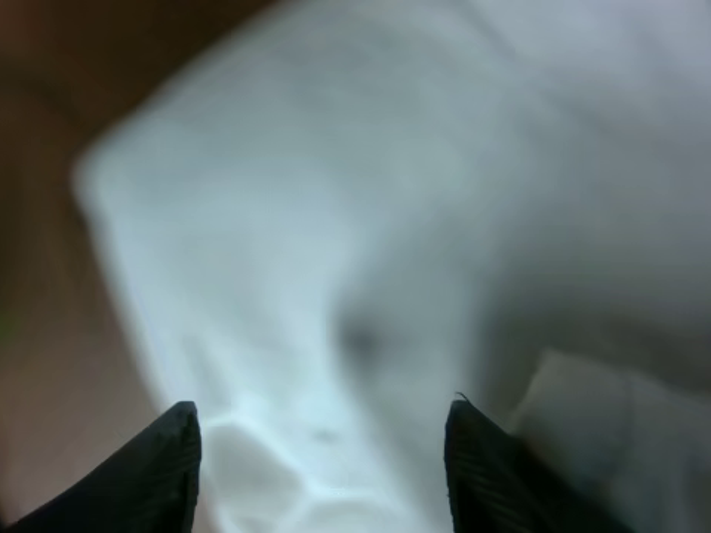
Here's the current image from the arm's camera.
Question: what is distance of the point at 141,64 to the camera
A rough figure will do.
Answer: Somewhere near 8 in.

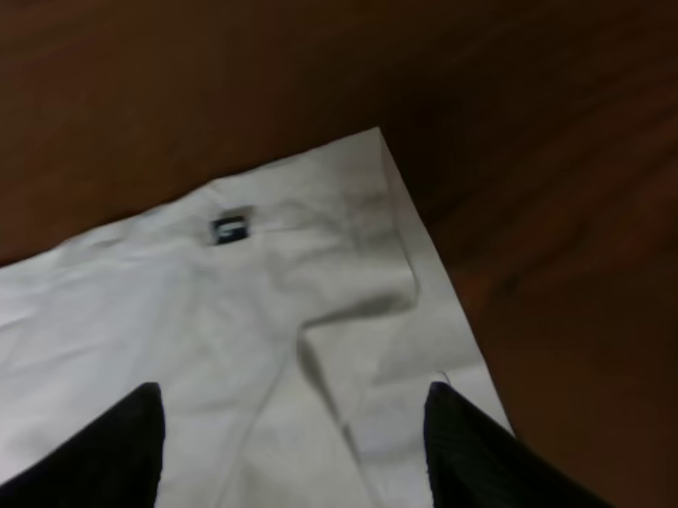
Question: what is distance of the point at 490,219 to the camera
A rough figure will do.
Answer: Somewhere near 8 in.

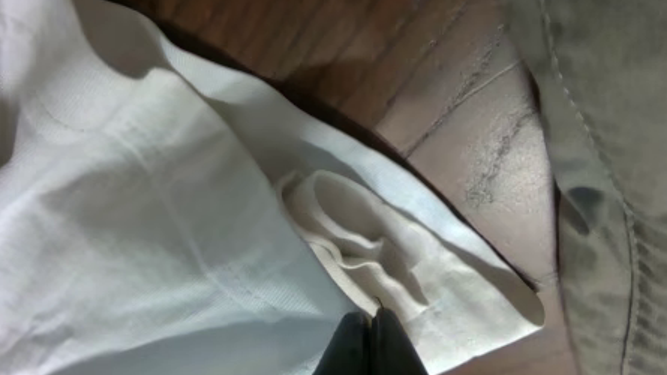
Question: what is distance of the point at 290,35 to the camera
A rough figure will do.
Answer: Somewhere near 4 in.

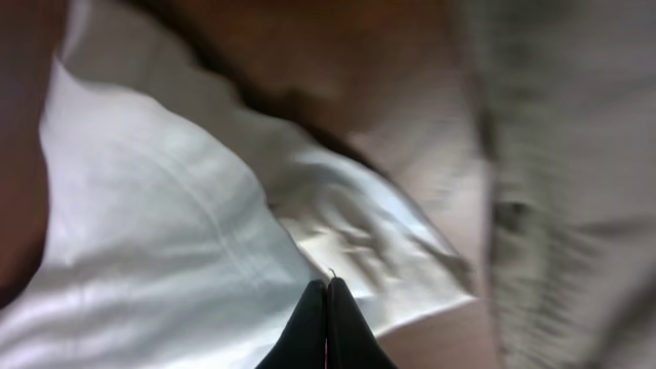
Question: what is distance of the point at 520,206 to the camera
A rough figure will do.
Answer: Somewhere near 4 in.

